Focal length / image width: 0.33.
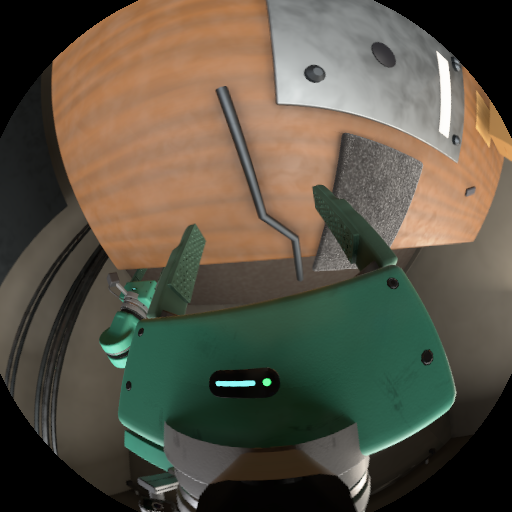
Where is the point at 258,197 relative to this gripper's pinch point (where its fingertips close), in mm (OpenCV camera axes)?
(5, -49, 94)

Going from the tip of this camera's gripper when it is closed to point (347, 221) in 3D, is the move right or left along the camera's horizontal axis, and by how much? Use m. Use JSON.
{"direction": "right", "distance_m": 0.051}

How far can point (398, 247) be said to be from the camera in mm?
335

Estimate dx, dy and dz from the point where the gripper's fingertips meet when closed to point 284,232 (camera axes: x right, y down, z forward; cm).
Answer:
(4.9, -0.4, 13.7)

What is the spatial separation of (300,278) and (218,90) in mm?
369

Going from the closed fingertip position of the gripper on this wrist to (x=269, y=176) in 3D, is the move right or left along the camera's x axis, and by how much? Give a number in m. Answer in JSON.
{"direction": "right", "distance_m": 0.021}

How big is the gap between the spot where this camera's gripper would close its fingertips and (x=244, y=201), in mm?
124

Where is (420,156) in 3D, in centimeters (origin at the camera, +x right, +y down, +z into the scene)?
(31.8, -19.2, 17.4)

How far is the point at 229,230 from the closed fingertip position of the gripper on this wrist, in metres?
0.155

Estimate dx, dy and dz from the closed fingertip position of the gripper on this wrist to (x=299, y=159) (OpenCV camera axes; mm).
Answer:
(63, -102, 68)

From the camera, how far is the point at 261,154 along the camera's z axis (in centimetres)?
20.5

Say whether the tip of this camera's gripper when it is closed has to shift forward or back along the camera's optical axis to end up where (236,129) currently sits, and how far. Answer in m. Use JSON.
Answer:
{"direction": "forward", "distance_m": 0.026}

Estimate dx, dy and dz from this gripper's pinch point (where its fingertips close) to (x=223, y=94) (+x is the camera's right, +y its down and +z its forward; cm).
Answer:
(-3.7, -15.5, -0.8)

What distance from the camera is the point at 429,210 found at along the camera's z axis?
25.3 cm

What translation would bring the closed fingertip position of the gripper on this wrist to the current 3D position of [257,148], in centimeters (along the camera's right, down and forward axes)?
(0.3, -11.0, 5.7)

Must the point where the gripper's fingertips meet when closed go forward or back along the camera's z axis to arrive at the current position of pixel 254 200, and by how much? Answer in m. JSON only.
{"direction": "forward", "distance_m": 0.098}

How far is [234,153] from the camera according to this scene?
20.2 centimetres

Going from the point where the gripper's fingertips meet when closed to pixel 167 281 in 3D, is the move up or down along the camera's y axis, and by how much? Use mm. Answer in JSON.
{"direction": "down", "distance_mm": 51}
